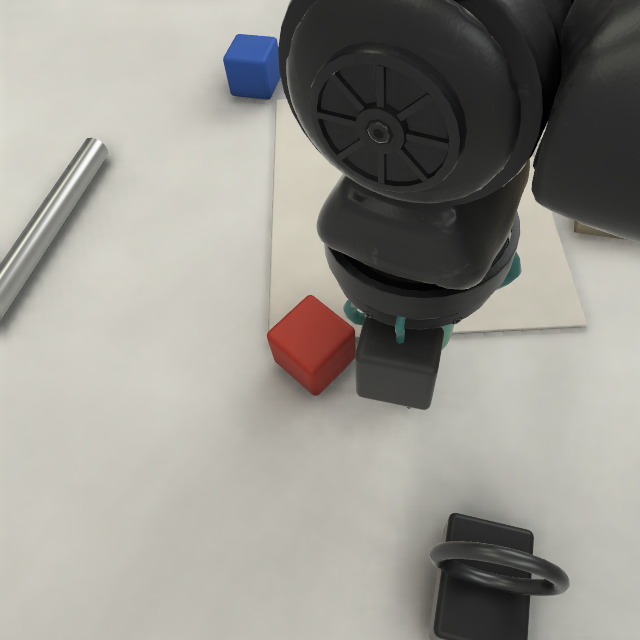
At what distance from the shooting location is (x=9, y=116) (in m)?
0.470

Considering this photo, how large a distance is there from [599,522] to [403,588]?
0.096 metres

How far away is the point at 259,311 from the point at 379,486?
0.125m

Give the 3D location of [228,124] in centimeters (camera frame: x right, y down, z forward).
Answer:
(-7.0, -14.9, 44.6)

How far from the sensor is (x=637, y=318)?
33.0cm

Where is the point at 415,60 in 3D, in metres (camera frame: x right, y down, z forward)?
(0.020, -0.053, 0.120)

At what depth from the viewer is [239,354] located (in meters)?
0.334

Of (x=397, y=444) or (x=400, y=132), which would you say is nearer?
(x=400, y=132)

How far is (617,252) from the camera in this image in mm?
356

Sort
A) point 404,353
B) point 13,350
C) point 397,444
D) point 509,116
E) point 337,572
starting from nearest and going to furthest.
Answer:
point 509,116, point 404,353, point 337,572, point 397,444, point 13,350

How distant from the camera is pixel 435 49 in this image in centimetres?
11.8

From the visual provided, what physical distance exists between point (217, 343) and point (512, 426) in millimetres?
168

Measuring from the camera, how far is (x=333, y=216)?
0.594 ft

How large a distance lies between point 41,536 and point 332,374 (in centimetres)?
16.4

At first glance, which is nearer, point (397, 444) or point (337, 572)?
point (337, 572)

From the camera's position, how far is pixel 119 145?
1.449 ft

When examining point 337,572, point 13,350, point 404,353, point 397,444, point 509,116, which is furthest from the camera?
point 13,350

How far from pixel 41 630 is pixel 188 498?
83mm

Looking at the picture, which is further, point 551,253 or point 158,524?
point 551,253

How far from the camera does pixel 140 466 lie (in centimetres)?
30.2

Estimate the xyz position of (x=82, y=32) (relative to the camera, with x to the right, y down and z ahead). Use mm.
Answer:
(-215, -260, 531)

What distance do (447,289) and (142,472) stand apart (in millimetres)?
193

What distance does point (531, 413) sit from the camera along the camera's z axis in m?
0.303
